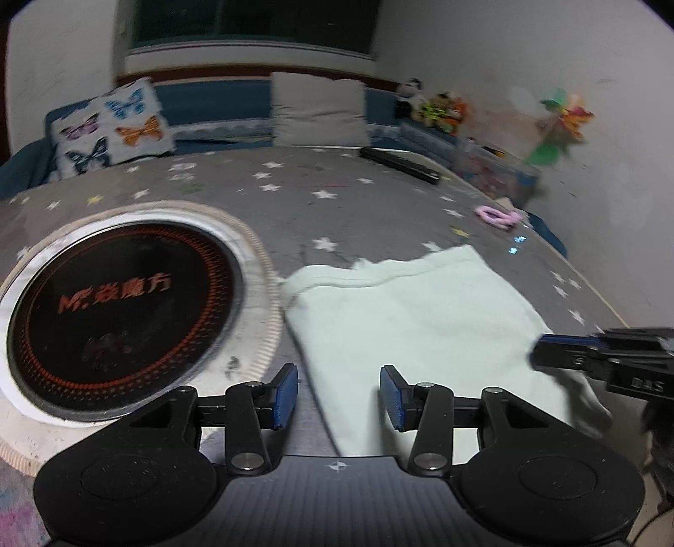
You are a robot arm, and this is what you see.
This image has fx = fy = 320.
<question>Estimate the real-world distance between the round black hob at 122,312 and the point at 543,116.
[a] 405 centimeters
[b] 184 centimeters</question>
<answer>b</answer>
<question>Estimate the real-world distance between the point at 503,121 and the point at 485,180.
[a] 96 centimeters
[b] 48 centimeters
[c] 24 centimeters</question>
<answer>b</answer>
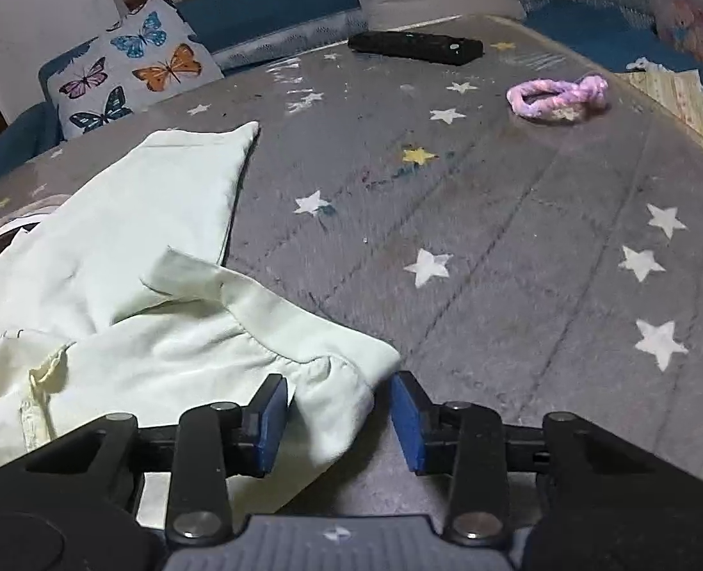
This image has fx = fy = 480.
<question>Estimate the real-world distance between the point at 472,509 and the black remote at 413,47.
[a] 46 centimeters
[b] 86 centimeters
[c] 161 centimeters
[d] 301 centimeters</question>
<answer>a</answer>
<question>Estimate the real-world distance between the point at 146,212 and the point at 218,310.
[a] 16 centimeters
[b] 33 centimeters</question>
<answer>a</answer>
